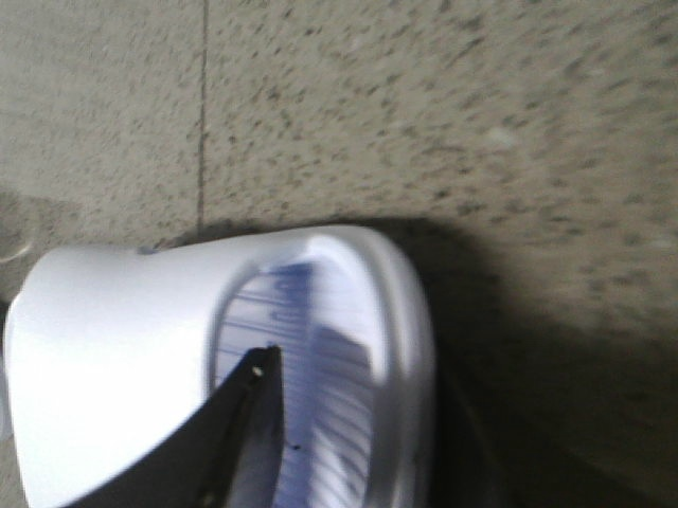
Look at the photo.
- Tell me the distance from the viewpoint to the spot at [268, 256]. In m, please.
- 0.122 meters
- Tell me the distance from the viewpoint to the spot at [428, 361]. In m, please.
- 0.101 meters
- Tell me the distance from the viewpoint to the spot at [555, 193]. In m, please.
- 0.115 meters
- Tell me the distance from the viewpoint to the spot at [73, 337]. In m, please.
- 0.135 meters
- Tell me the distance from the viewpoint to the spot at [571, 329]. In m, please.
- 0.110 meters
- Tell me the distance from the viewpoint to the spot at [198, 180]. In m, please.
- 0.208 meters
